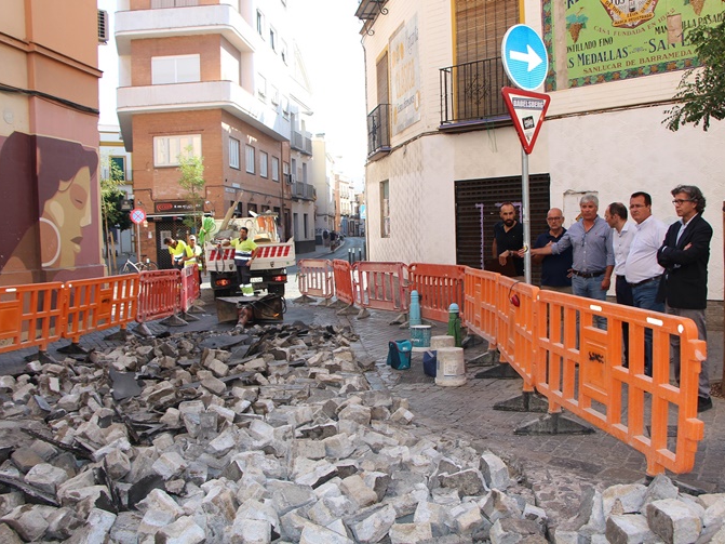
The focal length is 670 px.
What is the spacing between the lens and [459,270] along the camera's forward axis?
400 inches

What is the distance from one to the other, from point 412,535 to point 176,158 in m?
33.5

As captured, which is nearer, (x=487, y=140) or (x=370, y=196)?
(x=487, y=140)

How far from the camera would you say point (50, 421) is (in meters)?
5.93

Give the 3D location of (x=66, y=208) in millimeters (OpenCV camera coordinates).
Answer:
(-5872, -1264, 13239)

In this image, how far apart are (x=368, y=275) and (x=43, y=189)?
6.46 meters

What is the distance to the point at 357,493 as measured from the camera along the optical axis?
4.04 metres

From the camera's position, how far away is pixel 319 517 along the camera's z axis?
3.76 m

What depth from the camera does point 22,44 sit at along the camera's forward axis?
12.1 m

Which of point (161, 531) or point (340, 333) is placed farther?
point (340, 333)

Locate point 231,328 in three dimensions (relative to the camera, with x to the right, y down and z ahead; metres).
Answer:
(-2.54, 1.09, 13.01)

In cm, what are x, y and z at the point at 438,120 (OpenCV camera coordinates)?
(167, -335, 1484)

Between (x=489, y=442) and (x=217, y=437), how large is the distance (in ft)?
6.94

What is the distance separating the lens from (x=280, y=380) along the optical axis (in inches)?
306

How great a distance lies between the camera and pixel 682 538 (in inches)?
125

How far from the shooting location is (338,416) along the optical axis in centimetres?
574

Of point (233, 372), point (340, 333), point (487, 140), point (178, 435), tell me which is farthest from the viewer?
point (487, 140)

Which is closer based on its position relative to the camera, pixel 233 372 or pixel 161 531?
pixel 161 531

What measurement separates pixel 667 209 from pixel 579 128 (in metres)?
2.28

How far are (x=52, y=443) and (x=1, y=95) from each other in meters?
9.06

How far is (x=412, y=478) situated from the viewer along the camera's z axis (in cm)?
437

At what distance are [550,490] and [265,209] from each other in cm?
4018

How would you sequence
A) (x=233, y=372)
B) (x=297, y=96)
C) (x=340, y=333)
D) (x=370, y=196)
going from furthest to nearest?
(x=297, y=96), (x=370, y=196), (x=340, y=333), (x=233, y=372)
